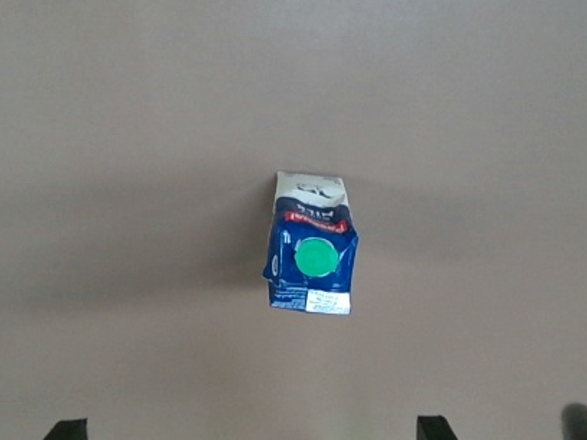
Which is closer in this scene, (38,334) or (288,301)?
(288,301)

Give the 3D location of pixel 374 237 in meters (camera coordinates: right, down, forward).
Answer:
(0.097, 0.022, 0.668)

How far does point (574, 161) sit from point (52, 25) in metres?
0.608

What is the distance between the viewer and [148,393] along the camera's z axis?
709 mm

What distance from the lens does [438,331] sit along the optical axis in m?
0.702

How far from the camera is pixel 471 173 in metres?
0.652

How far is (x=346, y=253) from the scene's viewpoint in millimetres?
460

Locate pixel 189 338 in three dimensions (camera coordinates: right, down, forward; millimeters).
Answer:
(-130, 148, 692)

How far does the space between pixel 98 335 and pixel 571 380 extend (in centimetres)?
61.3

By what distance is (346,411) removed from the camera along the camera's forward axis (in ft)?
2.385

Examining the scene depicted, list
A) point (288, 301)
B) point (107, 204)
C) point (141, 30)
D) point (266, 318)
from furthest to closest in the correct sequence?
point (266, 318)
point (107, 204)
point (141, 30)
point (288, 301)

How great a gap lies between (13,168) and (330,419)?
49.8 centimetres

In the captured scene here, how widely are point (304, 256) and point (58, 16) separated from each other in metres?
0.384

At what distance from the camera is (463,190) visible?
65.7cm

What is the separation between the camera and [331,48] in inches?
24.03

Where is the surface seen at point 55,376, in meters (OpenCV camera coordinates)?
(-0.302, 0.198, 0.698)

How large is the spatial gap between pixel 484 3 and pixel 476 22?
0.020 m

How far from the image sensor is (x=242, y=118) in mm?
626

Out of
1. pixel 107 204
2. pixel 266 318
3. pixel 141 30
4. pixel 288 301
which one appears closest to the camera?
pixel 288 301

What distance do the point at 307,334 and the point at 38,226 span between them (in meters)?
0.348

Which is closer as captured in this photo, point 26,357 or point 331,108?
point 331,108

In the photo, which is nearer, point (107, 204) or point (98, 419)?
point (107, 204)

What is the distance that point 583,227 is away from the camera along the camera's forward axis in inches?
26.57
